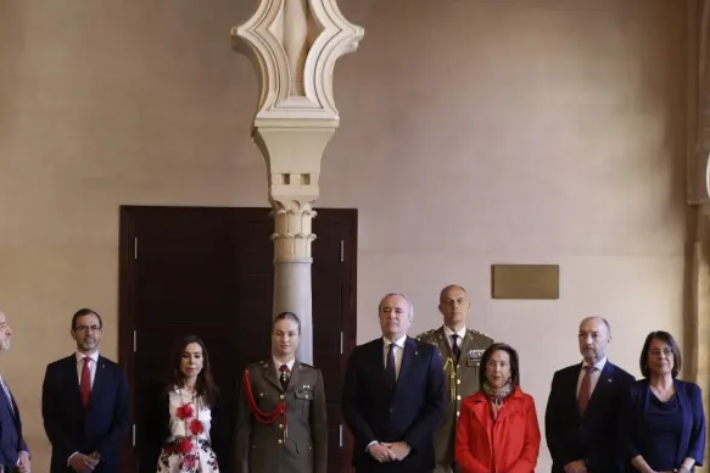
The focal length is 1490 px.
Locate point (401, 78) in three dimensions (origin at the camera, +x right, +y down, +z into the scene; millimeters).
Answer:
(335, -1145, 10916)

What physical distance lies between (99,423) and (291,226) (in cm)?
156

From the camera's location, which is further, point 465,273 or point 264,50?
point 465,273

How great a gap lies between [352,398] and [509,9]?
412cm

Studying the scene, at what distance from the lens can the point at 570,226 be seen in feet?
36.0

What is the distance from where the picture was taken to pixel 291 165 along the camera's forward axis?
8.47m

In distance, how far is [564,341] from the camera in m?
10.9

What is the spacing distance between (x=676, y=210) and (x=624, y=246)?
1.63ft

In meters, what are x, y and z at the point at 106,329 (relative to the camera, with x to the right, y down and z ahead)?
(-1.76, 0.66, 10.51)

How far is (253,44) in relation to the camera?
27.6 ft

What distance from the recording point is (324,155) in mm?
10811

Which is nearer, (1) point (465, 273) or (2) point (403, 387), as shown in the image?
(2) point (403, 387)

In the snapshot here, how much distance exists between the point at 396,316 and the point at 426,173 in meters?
3.11

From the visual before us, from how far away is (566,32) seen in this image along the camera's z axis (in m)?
11.1

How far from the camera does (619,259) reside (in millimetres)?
11024

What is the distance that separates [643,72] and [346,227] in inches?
98.2

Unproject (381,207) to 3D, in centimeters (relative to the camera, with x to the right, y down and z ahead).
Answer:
(19, -21, 1082)

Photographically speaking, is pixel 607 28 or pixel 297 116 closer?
pixel 297 116

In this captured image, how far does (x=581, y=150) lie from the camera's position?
1104cm

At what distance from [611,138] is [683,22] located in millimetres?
1017

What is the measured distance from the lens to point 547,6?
36.3 feet
